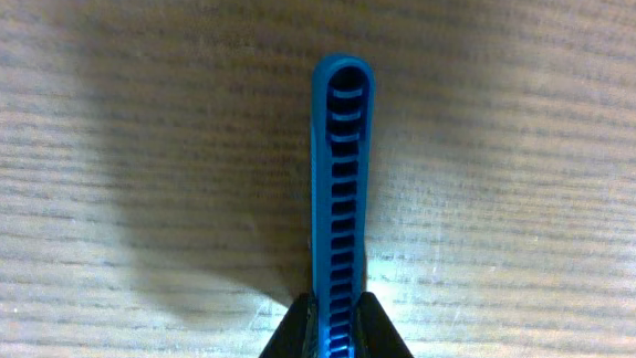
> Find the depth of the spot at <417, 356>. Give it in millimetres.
108 millimetres
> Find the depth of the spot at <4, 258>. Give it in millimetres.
84 millimetres
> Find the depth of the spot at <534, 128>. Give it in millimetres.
84 millimetres
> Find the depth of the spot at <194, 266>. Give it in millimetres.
89 millimetres
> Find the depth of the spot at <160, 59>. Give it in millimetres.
72 millimetres
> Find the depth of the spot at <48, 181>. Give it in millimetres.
79 millimetres
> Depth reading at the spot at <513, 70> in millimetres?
79 millimetres
